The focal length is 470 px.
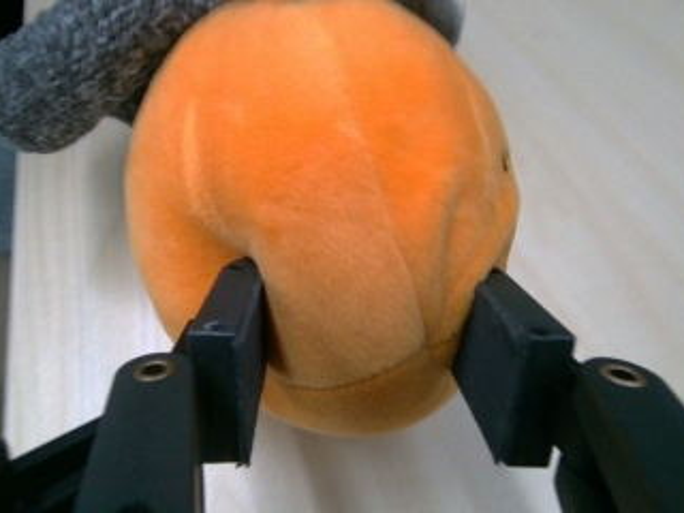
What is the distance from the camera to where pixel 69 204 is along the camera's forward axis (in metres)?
0.219

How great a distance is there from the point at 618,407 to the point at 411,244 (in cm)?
3.7

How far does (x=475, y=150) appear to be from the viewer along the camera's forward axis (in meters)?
0.088

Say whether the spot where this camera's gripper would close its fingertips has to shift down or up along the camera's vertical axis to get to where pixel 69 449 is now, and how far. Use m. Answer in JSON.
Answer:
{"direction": "down", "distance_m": 0.020}

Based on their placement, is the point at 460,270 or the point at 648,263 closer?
the point at 460,270

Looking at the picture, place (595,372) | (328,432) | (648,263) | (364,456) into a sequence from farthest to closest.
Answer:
(648,263) → (364,456) → (328,432) → (595,372)

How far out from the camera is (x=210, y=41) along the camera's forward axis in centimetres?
10.7

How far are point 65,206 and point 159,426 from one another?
0.668 feet

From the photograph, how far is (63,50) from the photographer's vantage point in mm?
138

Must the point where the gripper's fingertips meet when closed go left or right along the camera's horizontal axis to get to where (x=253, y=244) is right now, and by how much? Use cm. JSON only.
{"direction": "left", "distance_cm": 1.8}

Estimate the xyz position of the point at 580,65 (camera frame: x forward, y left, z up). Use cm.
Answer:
(32.1, -16.0, 12.9)

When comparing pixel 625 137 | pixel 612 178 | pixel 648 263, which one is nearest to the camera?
pixel 648 263

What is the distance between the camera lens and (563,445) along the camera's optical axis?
73mm

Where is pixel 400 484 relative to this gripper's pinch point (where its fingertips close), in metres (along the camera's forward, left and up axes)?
(0.047, -0.018, -0.071)

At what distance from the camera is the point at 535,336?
7.1 centimetres

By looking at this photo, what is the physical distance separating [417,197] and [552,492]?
13.6cm

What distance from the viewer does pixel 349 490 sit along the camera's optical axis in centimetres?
15.7

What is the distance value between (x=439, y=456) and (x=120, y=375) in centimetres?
13.3

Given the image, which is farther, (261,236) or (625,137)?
(625,137)

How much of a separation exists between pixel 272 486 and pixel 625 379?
0.123 meters

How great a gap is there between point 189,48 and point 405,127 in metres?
0.053

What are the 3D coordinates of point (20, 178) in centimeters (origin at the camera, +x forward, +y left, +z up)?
(22.7, 16.5, 4.0)

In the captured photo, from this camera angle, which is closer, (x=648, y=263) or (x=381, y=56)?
(x=381, y=56)

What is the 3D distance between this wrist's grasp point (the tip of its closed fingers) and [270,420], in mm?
82

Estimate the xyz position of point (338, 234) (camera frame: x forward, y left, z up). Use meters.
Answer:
(0.080, 0.001, 0.004)

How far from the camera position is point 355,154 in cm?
8.0

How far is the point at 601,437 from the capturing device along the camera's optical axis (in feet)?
0.198
